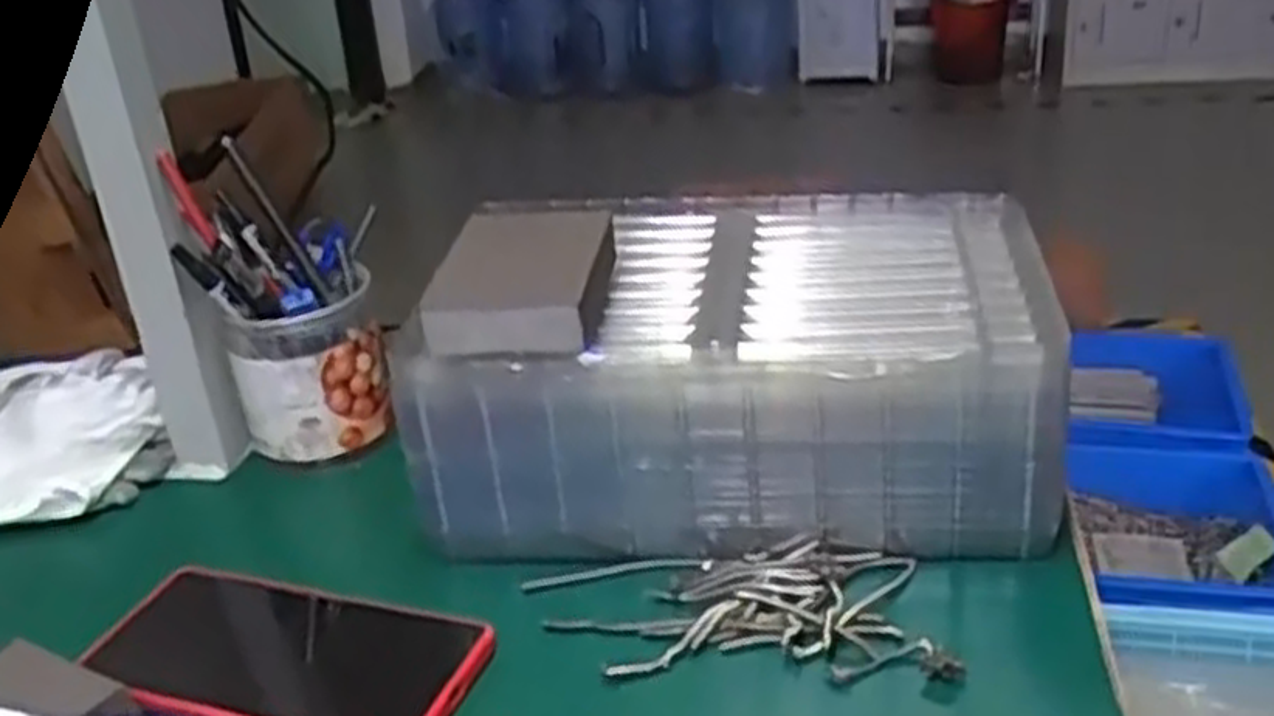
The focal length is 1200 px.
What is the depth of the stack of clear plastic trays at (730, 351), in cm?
58.0
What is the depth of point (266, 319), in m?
0.599
